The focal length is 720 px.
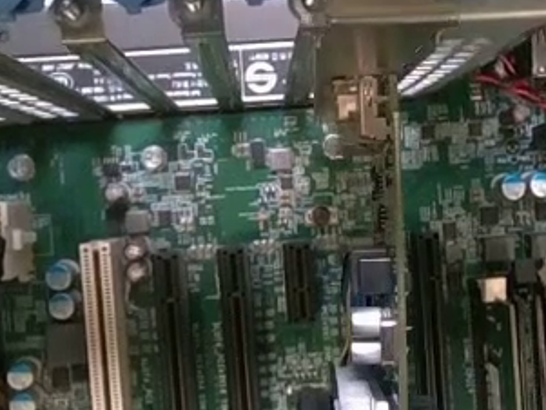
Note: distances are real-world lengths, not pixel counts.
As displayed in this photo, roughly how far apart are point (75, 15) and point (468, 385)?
173 mm

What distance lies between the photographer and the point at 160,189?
0.231 meters

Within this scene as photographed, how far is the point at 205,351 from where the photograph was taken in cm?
23.0

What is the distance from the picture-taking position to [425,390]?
0.229 m

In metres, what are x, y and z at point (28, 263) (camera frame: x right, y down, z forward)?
(-0.075, 0.018, 0.225)

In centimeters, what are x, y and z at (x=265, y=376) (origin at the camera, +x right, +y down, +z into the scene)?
(-0.2, 5.5, 23.1)

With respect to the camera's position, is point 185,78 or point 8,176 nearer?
point 185,78

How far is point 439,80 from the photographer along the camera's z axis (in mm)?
188

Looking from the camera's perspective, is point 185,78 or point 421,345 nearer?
point 185,78

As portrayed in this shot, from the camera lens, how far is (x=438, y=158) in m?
0.231

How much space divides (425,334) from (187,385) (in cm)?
7.8

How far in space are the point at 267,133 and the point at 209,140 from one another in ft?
0.062

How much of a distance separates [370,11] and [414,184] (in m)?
0.116

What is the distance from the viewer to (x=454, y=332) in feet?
0.757

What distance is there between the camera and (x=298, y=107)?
23.3 centimetres

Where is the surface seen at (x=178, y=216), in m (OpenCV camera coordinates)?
(-0.030, 0.004, 0.231)

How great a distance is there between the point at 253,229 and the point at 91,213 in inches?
2.03

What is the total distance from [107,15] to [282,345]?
138 millimetres

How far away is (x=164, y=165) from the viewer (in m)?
0.230

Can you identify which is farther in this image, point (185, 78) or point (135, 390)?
point (135, 390)

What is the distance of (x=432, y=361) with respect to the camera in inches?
9.00
